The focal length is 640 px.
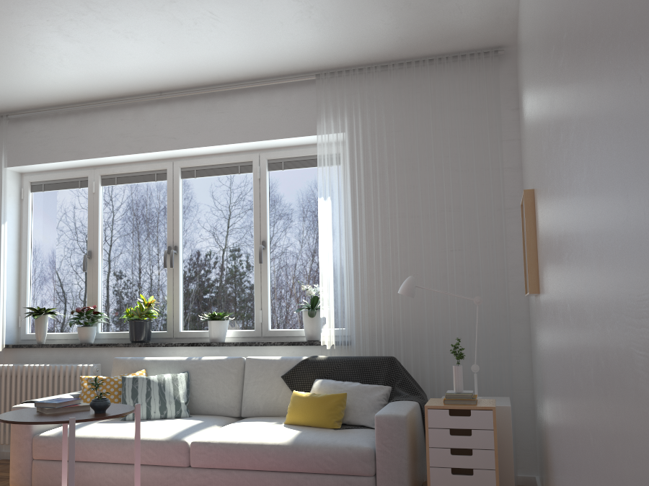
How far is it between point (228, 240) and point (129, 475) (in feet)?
6.76

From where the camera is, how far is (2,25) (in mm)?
3865

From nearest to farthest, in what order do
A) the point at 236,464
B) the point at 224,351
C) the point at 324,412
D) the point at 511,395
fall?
the point at 236,464 < the point at 324,412 < the point at 511,395 < the point at 224,351

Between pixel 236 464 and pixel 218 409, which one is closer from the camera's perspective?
pixel 236 464

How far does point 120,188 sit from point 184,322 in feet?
4.26

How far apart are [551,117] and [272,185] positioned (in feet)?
10.2

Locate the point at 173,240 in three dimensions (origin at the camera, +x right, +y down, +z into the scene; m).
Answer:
(-1.24, -0.02, 5.21)

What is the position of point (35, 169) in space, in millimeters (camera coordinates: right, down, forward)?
(-2522, -642, 5540)

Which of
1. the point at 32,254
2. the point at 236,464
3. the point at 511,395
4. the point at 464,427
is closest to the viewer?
the point at 464,427

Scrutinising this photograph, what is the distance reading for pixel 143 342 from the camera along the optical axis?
4.97 m

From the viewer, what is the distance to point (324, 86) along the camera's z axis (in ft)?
15.3

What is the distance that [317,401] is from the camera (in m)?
3.72

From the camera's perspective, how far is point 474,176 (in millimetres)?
4335

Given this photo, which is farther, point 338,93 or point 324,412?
point 338,93

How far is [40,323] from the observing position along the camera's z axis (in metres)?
5.19

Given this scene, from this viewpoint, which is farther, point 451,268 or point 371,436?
point 451,268

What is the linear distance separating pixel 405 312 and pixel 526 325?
0.79 m

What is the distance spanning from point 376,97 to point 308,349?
186 cm

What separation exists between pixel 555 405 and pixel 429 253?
1.92m

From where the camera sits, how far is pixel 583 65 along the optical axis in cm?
140

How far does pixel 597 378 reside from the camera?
1.40 m

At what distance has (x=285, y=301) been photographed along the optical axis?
4935 mm

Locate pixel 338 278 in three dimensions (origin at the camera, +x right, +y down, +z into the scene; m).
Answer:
(0.10, 0.25, 4.51)
